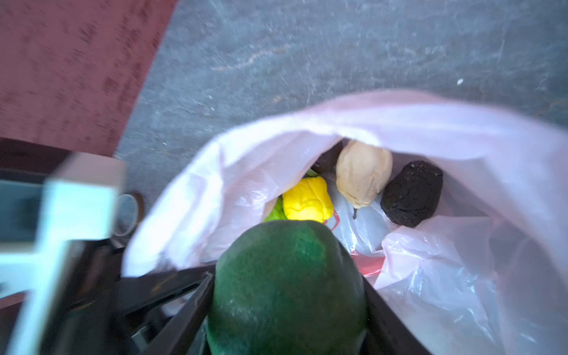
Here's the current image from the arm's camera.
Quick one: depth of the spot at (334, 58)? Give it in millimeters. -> 345 mm, roughly.
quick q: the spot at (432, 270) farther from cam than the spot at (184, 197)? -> yes
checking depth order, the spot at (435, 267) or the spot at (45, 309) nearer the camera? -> The spot at (45, 309).
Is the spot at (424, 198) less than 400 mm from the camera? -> yes
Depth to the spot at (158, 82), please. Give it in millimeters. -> Maybe 503 mm.
